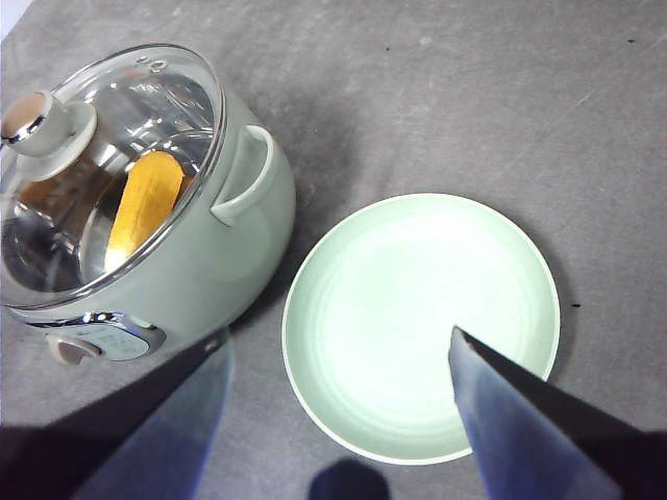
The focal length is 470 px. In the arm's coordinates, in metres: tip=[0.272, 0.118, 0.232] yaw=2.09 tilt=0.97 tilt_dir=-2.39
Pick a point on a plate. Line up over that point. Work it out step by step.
Plate: pixel (417, 324)
Spot straight below the gripper: (436, 453)
Gap right in the picture ~ -0.006 m
Gap up in the picture ~ 0.090 m
Picture right, in the arm's axes = (cos(yaw), sin(yaw)) = (cos(2.09), sin(2.09)) = (-0.496, 0.868)
Picture up, in the arm's axes = (-sin(yaw), cos(yaw)) = (-0.868, -0.496)
Move = gap right * picture right + gap up * picture up = -0.006 * (-0.496, 0.868) + 0.090 * (-0.868, -0.496) = (-0.075, -0.050) m
Target = tip + move = (0.272, 0.118) + (-0.075, -0.050) = (0.197, 0.068) m
Distance to move = sqrt((-0.075)**2 + (-0.050)**2) = 0.090 m
Already lined up (within 0.02 m)? 0.090 >= 0.02, so no
